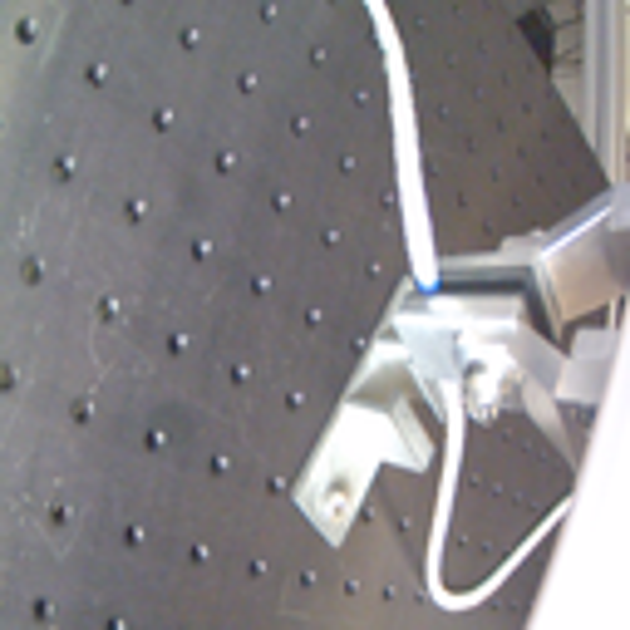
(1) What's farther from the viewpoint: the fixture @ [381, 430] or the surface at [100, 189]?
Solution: The fixture @ [381, 430] is the farther one.
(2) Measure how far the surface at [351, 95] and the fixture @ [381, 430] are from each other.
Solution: Close to 10.3 cm.
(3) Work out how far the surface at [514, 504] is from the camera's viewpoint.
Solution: Maybe 29.6 cm.
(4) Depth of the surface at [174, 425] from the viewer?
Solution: The depth is 16.6 cm.
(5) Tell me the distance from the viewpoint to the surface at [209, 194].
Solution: Depth: 17.3 cm.
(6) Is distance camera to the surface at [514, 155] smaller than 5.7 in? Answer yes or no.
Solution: no
